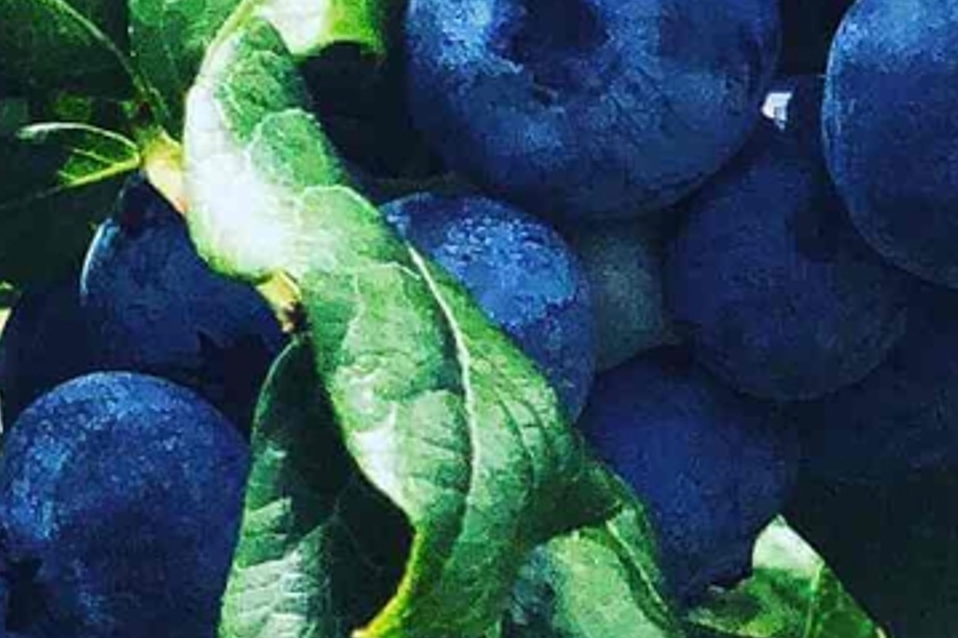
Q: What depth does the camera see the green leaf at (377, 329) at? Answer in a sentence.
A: Along the camera's viewing axis, the green leaf at (377, 329) is 14.0 cm out.
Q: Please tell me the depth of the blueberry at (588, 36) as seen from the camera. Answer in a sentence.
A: The camera is separated from the blueberry at (588, 36) by 15.4 cm.
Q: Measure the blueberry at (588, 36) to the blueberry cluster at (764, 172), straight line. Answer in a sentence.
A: The Euclidean distance from the blueberry at (588, 36) to the blueberry cluster at (764, 172) measures 1.2 cm.
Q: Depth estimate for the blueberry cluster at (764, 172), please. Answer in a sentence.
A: The z-distance from the camera to the blueberry cluster at (764, 172) is 16.3 cm.
